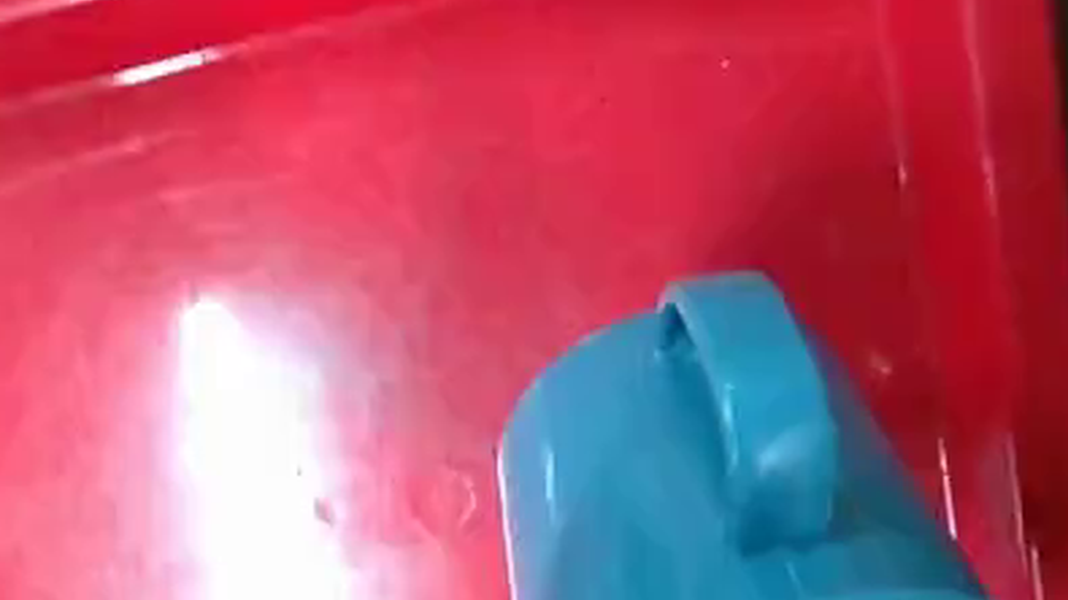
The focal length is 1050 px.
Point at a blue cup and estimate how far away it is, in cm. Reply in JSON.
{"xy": [734, 574], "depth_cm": 12.3}
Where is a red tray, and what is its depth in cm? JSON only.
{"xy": [182, 222], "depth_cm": 23.7}
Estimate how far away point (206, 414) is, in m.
0.249
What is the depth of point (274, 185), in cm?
23.2
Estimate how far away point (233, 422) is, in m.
0.249
